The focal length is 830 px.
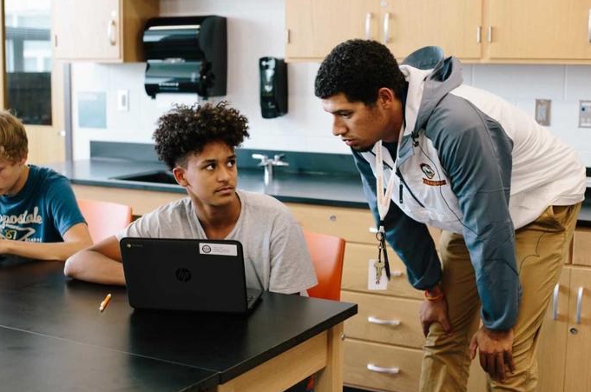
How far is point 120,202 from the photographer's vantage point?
3.87 meters

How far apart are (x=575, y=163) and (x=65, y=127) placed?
3.22m

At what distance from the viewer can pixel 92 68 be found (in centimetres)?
462

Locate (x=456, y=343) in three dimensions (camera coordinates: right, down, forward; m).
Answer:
(0.49, 0.45, 2.53)

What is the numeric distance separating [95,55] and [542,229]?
266 centimetres

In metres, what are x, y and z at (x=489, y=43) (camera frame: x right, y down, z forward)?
(0.76, -0.60, 3.26)

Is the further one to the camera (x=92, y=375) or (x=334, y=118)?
(x=334, y=118)

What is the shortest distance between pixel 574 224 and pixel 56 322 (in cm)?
142

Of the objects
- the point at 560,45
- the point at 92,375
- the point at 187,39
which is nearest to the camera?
the point at 92,375

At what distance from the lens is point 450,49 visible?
332 cm

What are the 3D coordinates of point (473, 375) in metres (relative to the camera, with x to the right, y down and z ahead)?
(0.68, 0.69, 3.21)

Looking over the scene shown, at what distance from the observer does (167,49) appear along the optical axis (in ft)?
13.4

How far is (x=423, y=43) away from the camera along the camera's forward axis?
3376 mm

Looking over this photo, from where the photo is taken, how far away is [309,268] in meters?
2.20

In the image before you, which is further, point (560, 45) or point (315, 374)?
point (560, 45)

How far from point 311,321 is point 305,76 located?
7.57 ft

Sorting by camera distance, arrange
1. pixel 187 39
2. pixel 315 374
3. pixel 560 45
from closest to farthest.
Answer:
1. pixel 315 374
2. pixel 560 45
3. pixel 187 39

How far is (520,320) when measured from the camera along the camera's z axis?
2.26 meters

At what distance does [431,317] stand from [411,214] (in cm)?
35

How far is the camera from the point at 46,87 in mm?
5094

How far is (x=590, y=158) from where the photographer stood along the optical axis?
11.3ft

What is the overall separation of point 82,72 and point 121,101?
330 mm

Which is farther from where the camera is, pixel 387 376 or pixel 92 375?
pixel 387 376
